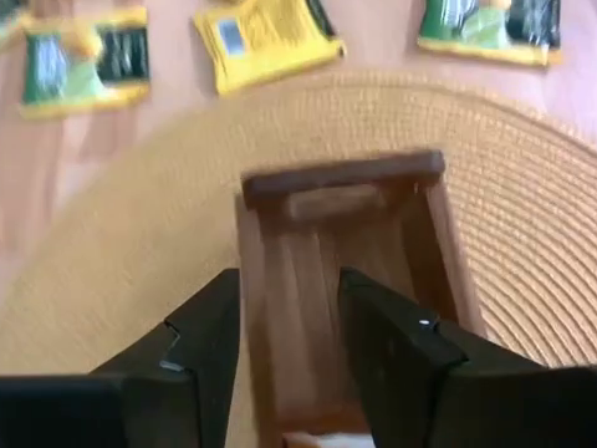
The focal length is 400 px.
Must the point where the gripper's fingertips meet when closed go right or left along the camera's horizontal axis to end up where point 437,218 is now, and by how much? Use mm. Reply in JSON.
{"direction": "right", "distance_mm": 49}

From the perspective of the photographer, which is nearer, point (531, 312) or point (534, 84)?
point (531, 312)

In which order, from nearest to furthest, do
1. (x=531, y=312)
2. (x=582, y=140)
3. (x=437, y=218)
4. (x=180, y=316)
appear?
1. (x=180, y=316)
2. (x=437, y=218)
3. (x=531, y=312)
4. (x=582, y=140)

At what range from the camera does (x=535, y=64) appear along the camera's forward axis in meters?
0.227

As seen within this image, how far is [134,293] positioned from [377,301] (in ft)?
0.464

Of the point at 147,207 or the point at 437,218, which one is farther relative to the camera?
the point at 147,207

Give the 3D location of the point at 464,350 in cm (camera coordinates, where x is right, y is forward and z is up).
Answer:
(2.6, 6.6, -2.0)

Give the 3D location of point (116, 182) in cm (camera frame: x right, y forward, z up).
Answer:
(-9.7, 20.7, 2.2)

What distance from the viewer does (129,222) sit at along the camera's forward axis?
0.655ft

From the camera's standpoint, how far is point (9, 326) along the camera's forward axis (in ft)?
0.599

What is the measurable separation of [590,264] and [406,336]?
0.549 ft

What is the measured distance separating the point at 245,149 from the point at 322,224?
0.075m

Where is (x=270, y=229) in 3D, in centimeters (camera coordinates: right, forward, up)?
(-1.1, 15.7, -0.2)

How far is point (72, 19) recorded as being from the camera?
0.241 metres

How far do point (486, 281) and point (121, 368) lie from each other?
0.572 ft

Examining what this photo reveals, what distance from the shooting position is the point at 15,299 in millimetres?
187

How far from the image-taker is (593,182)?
206mm

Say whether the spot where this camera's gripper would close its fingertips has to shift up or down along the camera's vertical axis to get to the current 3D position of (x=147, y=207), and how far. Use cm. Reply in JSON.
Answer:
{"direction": "up", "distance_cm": 2.7}

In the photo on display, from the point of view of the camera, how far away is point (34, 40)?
23.6 cm

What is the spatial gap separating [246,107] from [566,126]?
0.536 ft

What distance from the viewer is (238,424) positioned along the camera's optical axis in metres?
0.171

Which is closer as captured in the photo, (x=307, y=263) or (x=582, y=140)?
(x=307, y=263)

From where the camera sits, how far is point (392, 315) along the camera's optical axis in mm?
78

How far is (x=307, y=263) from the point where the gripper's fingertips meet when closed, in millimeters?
46

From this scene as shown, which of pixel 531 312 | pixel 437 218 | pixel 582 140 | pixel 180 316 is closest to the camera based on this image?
pixel 180 316

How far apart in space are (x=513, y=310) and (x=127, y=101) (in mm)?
223

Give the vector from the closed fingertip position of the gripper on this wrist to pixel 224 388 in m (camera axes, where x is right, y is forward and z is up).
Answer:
(-0.015, -0.028, -0.016)
